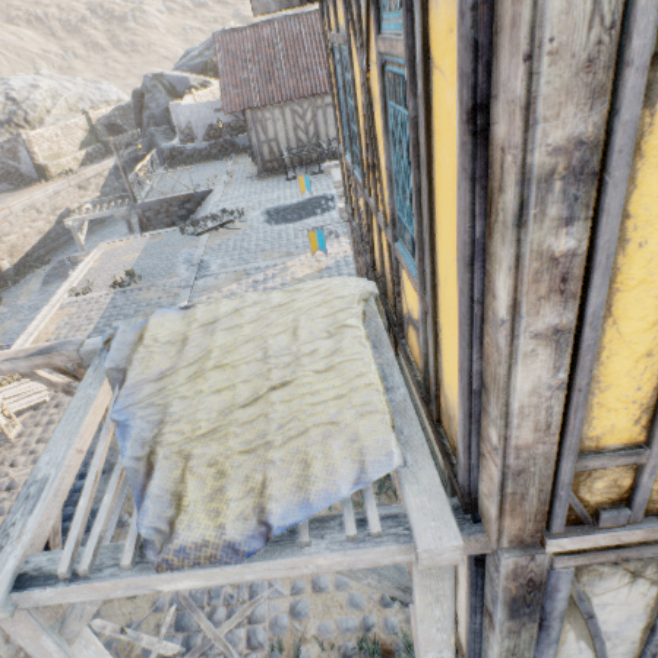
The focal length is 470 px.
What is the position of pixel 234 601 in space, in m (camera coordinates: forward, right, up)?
(5.61, -1.15, -3.23)

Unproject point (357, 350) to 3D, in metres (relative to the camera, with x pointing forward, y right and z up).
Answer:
(4.14, 0.23, -0.18)

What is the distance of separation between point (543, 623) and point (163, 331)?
398 centimetres

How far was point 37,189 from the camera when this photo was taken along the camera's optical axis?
27.6 m

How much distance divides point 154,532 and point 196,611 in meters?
3.32

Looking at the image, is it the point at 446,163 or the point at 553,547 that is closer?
the point at 446,163

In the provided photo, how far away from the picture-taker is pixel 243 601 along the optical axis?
5602 millimetres

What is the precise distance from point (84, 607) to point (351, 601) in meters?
3.30

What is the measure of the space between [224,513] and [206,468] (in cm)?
43

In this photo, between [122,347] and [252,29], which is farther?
[252,29]

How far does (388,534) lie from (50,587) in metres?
2.11

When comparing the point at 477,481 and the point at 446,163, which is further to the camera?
the point at 477,481

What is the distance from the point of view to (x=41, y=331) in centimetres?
1188

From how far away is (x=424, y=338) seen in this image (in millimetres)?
3253

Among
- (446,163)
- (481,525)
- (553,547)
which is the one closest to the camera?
(446,163)

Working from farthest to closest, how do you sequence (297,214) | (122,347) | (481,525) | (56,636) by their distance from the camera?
(297,214)
(122,347)
(56,636)
(481,525)

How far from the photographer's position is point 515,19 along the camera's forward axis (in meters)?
1.38

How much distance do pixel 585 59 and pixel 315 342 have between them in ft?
10.4

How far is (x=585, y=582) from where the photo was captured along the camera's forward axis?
2938 millimetres

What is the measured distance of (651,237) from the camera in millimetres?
1761

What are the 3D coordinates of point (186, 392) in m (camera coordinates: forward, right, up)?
(3.97, -1.25, -0.54)

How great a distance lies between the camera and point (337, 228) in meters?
14.6

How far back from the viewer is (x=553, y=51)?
4.56 ft
